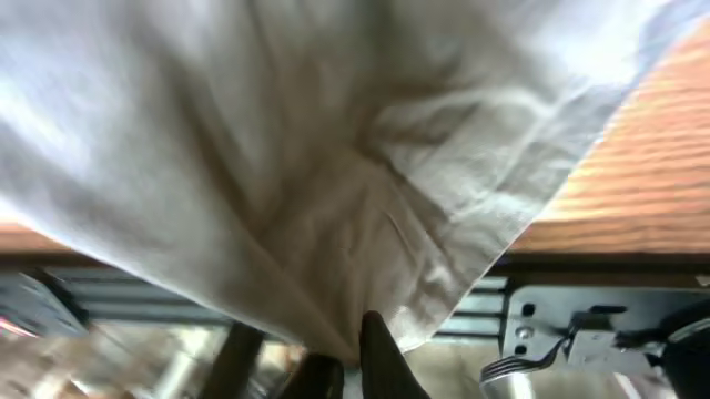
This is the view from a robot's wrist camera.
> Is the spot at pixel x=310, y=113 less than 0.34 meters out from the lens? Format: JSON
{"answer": true}
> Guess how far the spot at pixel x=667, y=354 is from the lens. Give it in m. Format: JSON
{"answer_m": 0.140}
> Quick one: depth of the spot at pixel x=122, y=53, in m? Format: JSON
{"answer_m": 0.156}
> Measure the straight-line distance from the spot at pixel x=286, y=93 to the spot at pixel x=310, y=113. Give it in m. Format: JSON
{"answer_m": 0.013}
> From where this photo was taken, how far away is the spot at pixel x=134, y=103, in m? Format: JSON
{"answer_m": 0.166}
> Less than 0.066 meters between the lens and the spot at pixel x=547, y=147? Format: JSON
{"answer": false}
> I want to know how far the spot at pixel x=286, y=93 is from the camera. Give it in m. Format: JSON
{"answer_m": 0.155}
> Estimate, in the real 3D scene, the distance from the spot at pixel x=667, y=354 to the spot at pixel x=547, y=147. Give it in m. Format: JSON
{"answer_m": 0.093}
